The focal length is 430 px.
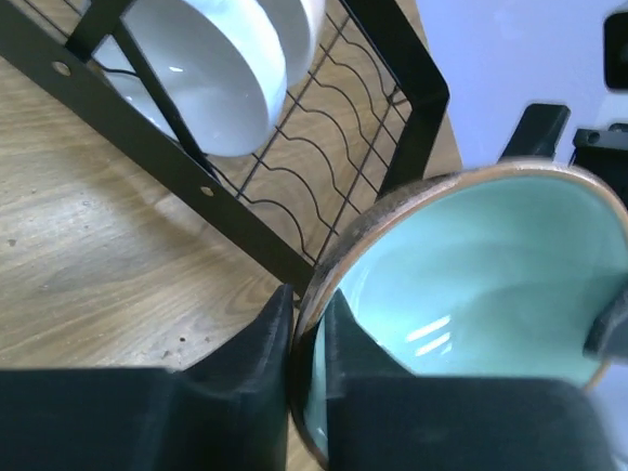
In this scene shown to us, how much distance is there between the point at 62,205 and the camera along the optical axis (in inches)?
10.29

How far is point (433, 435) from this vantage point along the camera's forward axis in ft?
0.10

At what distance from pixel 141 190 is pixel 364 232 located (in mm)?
230

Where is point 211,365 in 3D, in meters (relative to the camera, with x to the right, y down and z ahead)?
(-0.020, 0.025, 0.081)

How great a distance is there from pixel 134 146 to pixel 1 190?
0.08 m

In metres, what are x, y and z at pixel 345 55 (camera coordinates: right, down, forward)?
(0.033, -0.187, 0.442)

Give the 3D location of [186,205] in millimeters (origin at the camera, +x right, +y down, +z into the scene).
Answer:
(-85, -20, 286)

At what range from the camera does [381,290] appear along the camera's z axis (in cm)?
16.8

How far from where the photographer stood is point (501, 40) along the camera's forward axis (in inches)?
21.48

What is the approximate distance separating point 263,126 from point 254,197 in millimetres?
112

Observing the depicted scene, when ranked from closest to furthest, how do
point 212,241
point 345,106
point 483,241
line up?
point 483,241 → point 212,241 → point 345,106

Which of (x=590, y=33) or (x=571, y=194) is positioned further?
(x=590, y=33)

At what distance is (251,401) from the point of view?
0.189 feet

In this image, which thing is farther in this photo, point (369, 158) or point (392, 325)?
point (369, 158)

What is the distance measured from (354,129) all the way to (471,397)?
435mm

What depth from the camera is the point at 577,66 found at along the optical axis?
0.50 meters

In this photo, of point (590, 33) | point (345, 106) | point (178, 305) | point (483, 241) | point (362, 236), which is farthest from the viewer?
point (590, 33)

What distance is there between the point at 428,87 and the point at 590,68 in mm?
211

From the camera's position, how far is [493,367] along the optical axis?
17.1 cm

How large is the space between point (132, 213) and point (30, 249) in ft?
0.20

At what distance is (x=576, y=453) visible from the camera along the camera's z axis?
2.9 cm

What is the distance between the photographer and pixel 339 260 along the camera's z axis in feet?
0.36

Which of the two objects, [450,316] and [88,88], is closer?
[450,316]
